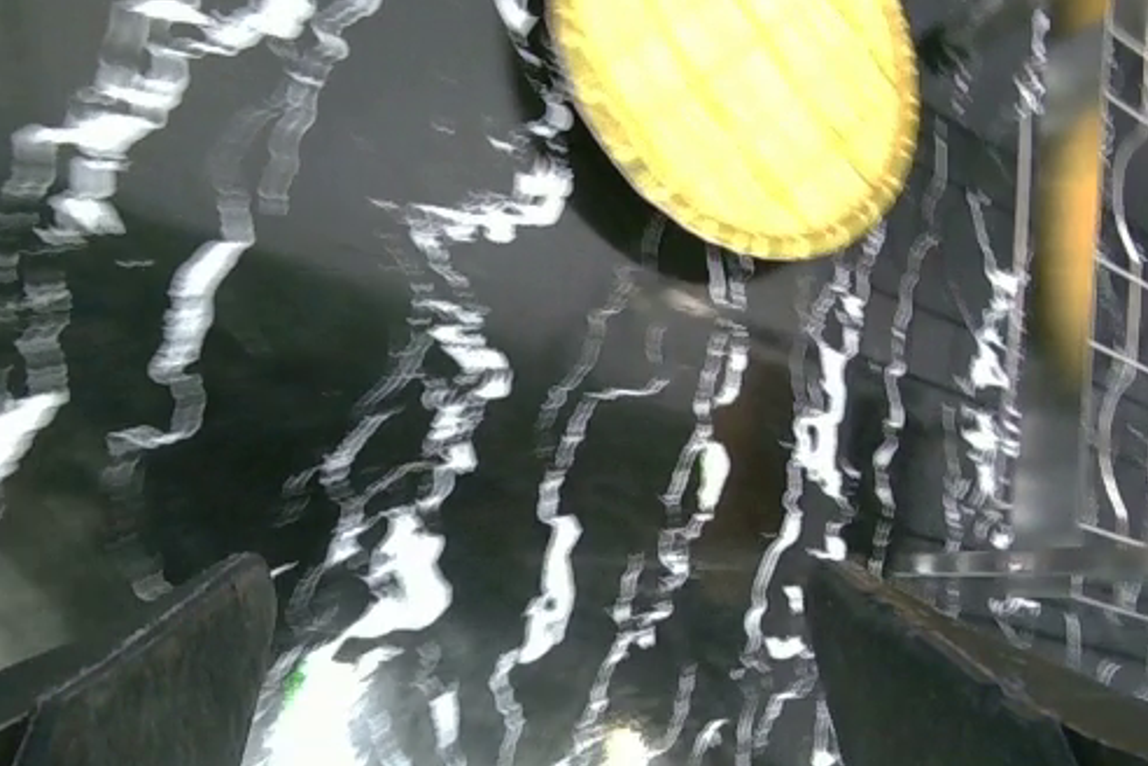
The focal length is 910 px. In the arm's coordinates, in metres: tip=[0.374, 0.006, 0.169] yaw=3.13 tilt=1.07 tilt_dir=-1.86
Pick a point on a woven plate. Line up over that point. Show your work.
Woven plate: at (733, 43)
Spot straight below the gripper: (329, 587)
Offset right in the picture: about 0.150 m
Offset up in the picture: about 0.223 m
Picture right, in the arm's axes = (cos(yaw), sin(yaw)) = (cos(3.13), sin(3.13)) = (-1.000, 0.012)
Picture up, in the arm's axes = (-sin(yaw), cos(yaw)) = (-0.012, -1.000)
Move = offset right * picture right + offset up * picture up = 0.150 * (-1.000, 0.012) + 0.223 * (-0.012, -1.000) = (-0.153, -0.221) m
Goal = tip + move = (0.374, 0.006) + (-0.153, -0.221) = (0.221, -0.215) m
Length of the move = sqrt((-0.153)^2 + (-0.221)^2) = 0.269 m
Lined up before moving (within 0.02 m)? 0.269 >= 0.02, so no
